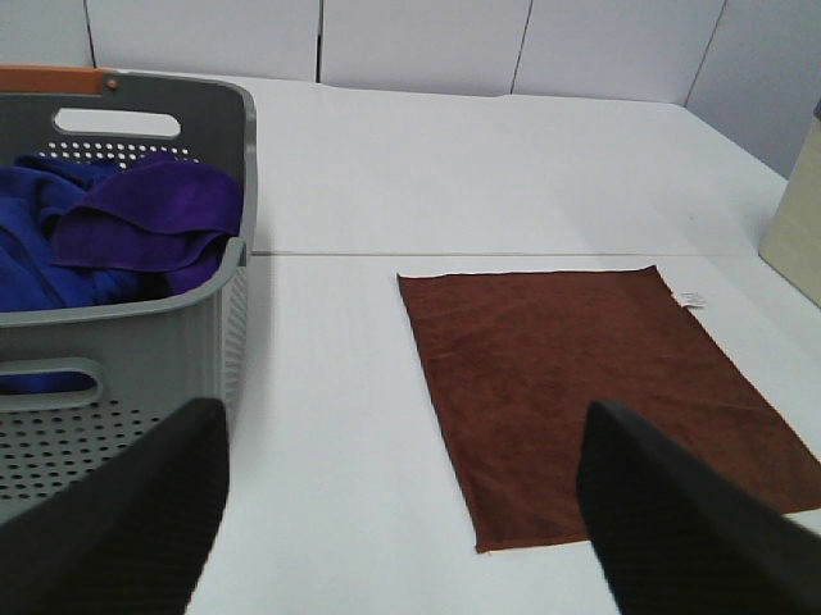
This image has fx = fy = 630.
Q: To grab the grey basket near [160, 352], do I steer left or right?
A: That's left.
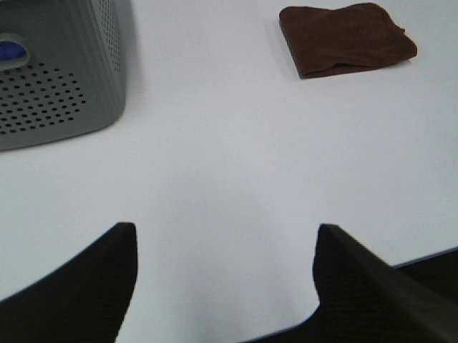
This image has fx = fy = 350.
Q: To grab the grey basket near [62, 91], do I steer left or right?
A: That's left.
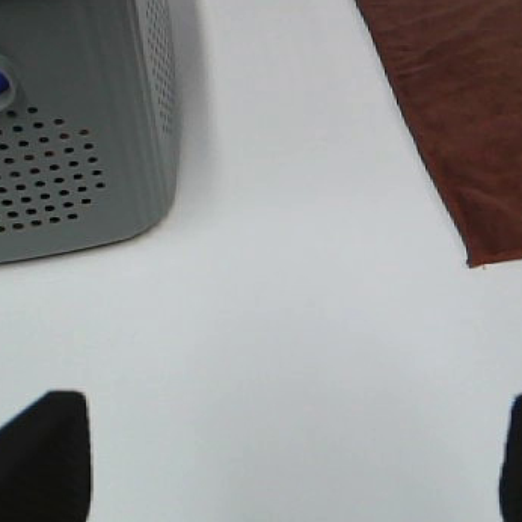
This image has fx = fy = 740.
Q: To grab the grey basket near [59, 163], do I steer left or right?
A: That's left.
